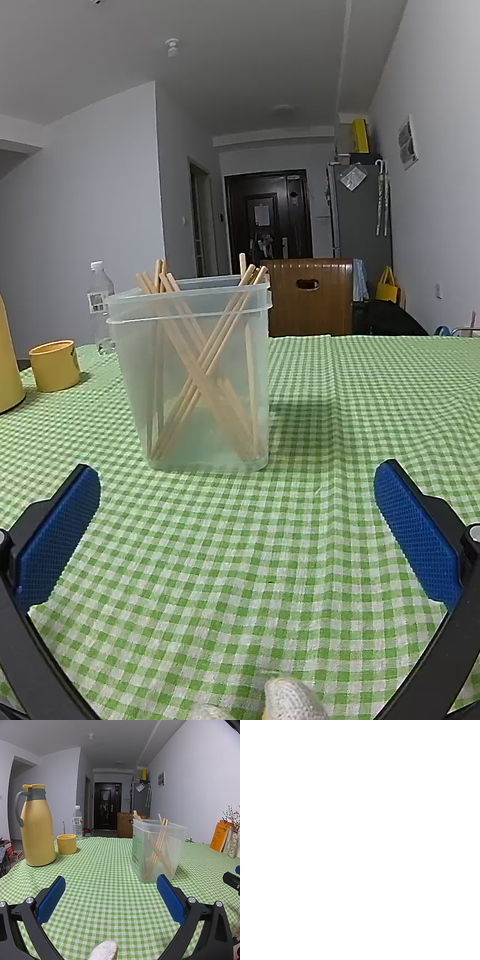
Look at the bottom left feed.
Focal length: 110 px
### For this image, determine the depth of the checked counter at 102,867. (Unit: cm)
approx. 40.0 centimeters

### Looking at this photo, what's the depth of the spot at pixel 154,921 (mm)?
approx. 186 millimeters

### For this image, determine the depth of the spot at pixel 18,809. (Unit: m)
approx. 0.249 meters

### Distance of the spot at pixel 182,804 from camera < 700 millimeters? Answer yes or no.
no

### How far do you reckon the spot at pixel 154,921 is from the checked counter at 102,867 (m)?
approx. 0.264 meters

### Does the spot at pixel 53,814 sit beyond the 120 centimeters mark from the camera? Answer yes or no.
yes

